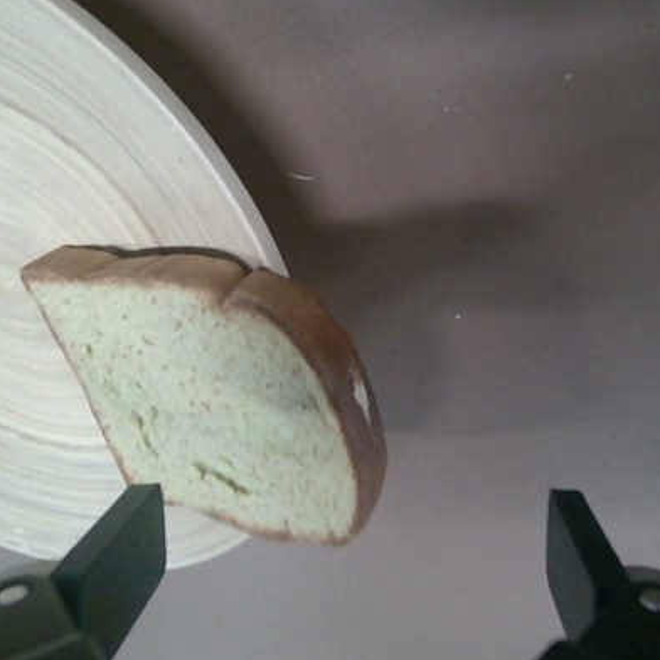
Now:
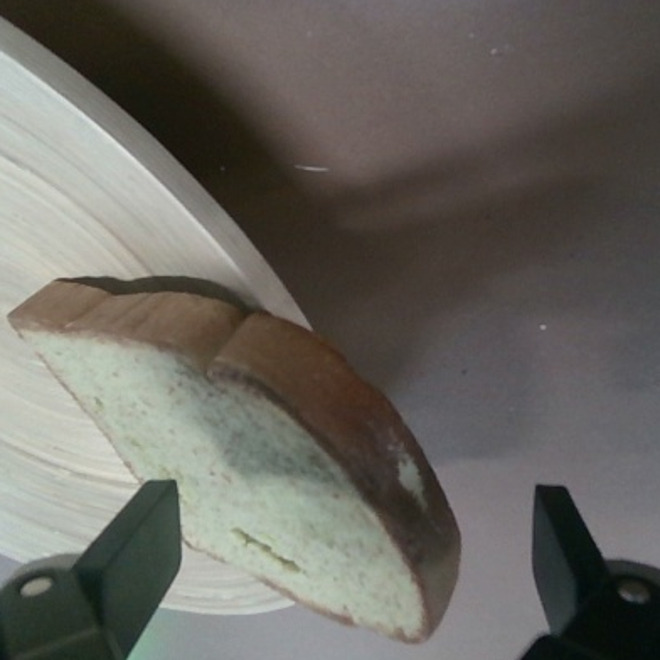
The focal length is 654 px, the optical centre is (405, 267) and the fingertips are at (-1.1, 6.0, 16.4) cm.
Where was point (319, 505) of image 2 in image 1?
[287, 418]
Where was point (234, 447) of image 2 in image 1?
[224, 372]
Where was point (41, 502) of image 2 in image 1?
out of view
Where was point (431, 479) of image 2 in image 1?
[374, 402]
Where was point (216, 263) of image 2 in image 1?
[231, 231]
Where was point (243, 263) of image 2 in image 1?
[256, 231]
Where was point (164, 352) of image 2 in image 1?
[186, 290]
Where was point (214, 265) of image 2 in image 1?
[228, 233]
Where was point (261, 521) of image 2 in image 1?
[228, 445]
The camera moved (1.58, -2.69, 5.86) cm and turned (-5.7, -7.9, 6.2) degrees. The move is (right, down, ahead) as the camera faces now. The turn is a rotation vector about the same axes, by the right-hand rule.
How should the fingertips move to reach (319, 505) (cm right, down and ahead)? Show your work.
Match in image 1: (287, 418)
Lens distortion: small
Without the rotation = (287, 418) rotated by (5.7, 7.9, -6.2) degrees = (393, 356)
Shift in y = 356 - 505 = -149 px
Pixels from centre = 356 - 267 = 89 px
Depth = (focal length * move down - pixels from centre * move ahead) / shift = (654 * (-2.69) - 89 * 5.86) / (-149) = (-1759.26 - 521.54) / (-149) = -2280.8 / (-149) = 15.3 cm
Right of the camera = (x - centre x) * depth / focal length = (319 - 405) * 15.3 / 654 = -2.0 cm
Down from the camera = (y - centre y) * depth / focal length = (505 - 267) * 15.3 / 654 = 5.6 cm
From the fingertips = (right, down, depth) - fingertips = (-2.0, 5.6, 15.3) - (-1.1, 6.0, 16.4) = (-0.9, -0.4, -1.1) cm
Between the fingers? yes
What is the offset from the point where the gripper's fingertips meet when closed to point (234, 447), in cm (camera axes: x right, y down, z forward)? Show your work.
Match in image 1: (224, 372)
Lens distortion: small
Without the rotation = (224, 372) rotated by (5.7, 7.9, -6.2) degrees = (328, 318)
Shift in y = 318 - 447 = -129 px
Pixels from centre = 318 - 267 = 51 px
Depth = (focal length * move down - pixels from centre * move ahead) / shift = (654 * (-2.69) - 51 * 5.86) / (-129) = (-1759.26 - 298.86) / (-129) = -2058.12 / (-129) = 16.0 cm
Right of the camera = (x - centre x) * depth / focal length = (234 - 405) * 16.0 / 654 = -4.2 cm
Down from the camera = (y - centre y) * depth / focal length = (447 - 267) * 16.0 / 654 = 4.4 cm
From the fingertips = (right, down, depth) - fingertips = (-4.2, 4.4, 16.0) - (-1.1, 6.0, 16.4) = (-3.1, -1.6, -0.4) cm
Between the fingers? maybe
